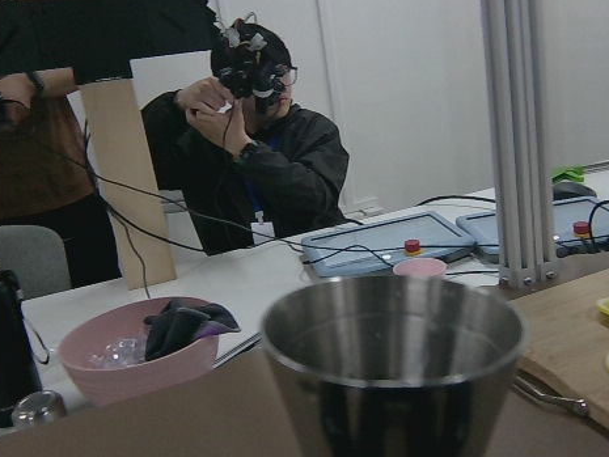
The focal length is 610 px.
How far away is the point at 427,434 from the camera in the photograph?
0.298 ft

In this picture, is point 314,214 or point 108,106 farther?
point 314,214

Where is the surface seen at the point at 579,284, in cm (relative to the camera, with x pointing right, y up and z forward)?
(30.6, -6.3, 66.7)

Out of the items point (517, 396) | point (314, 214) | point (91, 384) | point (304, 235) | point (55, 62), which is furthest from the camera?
point (314, 214)

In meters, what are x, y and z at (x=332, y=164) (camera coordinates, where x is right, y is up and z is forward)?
(0.070, 0.164, 1.549)

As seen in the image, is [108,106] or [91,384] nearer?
[91,384]

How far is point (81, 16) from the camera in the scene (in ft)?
3.447

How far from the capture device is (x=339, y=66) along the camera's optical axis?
2.651m

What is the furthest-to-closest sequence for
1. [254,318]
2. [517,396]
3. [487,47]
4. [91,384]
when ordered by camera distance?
[254,318], [91,384], [487,47], [517,396]

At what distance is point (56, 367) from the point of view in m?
0.884

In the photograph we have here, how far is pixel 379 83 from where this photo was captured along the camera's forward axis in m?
2.735

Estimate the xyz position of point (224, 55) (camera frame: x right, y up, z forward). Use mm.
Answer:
(-159, 345, 1208)

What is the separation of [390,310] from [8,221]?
1519 mm

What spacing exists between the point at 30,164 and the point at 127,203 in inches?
17.63

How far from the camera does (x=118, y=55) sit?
1090 mm

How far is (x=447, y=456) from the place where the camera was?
95 millimetres

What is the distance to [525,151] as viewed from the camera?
0.672 m

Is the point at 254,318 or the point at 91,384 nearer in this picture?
the point at 91,384

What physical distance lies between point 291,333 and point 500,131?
60.4cm

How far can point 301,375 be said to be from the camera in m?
0.092

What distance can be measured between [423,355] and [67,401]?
777mm

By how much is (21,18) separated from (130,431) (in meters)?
0.775

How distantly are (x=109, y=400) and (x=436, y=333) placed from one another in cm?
65.2
